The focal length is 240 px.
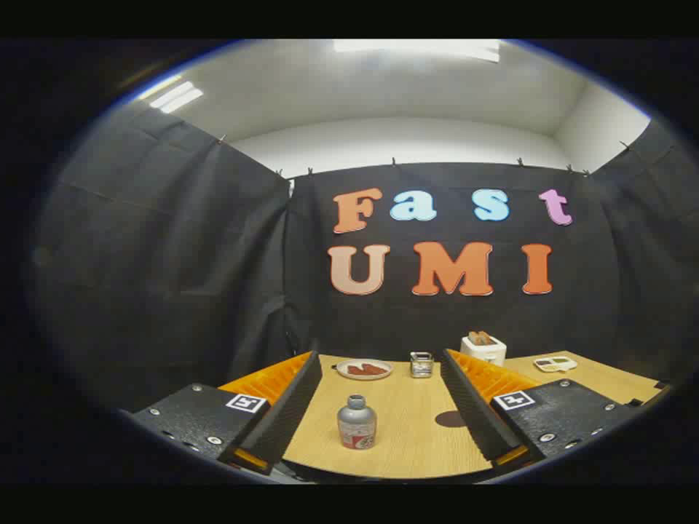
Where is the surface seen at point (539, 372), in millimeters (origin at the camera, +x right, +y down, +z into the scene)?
(668, 452, 552)

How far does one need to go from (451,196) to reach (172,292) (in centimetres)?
144.9

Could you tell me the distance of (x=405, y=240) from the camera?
116.3 cm

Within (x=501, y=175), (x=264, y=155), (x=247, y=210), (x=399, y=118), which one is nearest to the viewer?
(x=501, y=175)

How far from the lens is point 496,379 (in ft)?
0.283

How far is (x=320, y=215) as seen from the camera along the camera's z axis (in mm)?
1428

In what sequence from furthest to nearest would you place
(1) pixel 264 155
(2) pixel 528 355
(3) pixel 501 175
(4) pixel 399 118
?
(1) pixel 264 155
(4) pixel 399 118
(3) pixel 501 175
(2) pixel 528 355

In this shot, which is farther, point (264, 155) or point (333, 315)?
point (264, 155)

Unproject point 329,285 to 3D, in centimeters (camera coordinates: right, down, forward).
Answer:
(-11.1, 14.8, 129.9)

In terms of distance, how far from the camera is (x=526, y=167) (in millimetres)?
966

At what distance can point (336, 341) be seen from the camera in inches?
47.98

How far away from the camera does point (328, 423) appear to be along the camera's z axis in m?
0.478

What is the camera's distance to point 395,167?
1.303 meters

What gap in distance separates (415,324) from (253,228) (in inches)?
41.01

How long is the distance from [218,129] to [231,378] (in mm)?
2563

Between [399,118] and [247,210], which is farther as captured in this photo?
[399,118]

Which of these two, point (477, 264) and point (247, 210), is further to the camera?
point (247, 210)

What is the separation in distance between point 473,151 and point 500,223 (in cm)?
75.1

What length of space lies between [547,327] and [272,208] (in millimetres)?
1677

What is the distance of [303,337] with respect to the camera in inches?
51.01

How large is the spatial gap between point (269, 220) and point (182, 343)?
3.056ft

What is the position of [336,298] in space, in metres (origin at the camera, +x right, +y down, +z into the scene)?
(-0.074, 0.225, 1.263)

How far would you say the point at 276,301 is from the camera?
1304 mm
